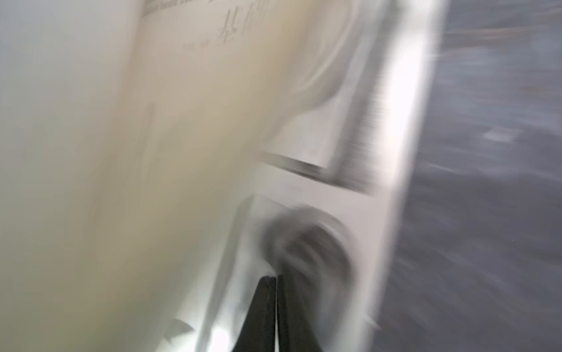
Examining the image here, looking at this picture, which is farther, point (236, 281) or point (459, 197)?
point (236, 281)

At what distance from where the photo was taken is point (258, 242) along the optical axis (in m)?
0.12

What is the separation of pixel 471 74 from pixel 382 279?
0.10 meters

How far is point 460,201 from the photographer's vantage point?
0.10 metres

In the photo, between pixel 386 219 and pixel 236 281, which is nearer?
pixel 386 219

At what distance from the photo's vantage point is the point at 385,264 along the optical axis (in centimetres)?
10.5

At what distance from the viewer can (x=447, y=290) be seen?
9.6 cm

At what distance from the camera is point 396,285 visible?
0.337 ft

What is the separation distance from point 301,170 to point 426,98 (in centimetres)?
6.7

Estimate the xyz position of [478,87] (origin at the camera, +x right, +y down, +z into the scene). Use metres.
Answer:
(0.088, -0.037, 0.097)

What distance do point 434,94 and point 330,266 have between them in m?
0.09

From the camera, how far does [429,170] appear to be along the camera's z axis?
101mm

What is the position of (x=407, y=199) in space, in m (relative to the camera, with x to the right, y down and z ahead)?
(0.059, 0.010, 0.103)

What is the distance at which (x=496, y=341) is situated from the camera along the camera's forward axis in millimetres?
90

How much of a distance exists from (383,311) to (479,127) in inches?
3.46

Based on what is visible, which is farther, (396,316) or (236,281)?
(236,281)

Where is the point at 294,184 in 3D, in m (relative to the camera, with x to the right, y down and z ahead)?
(0.007, 0.004, 0.121)

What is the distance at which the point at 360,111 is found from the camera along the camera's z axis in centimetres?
11.1

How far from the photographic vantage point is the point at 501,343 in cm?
8.9

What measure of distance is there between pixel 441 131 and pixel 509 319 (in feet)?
0.24

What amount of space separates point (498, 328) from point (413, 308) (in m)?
0.03
